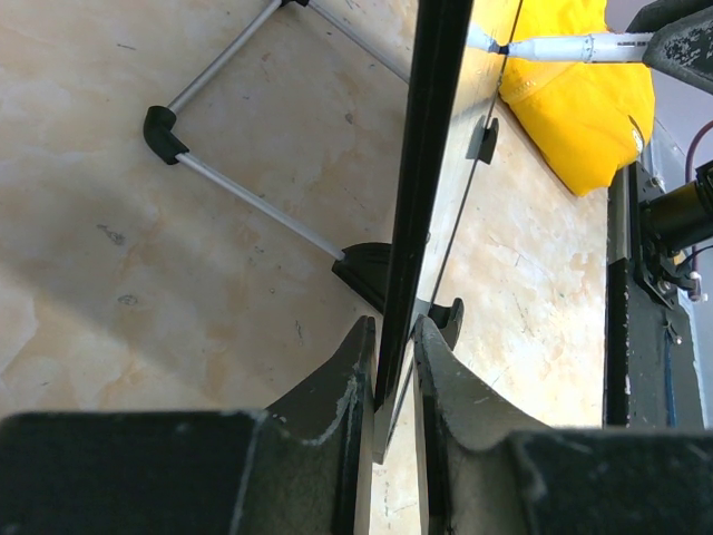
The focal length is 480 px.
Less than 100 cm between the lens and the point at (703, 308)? yes
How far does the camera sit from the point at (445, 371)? 10 cm
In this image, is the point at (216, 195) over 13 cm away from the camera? yes
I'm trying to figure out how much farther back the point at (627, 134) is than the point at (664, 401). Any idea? 8 cm
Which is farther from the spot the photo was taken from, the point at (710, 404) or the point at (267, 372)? the point at (710, 404)
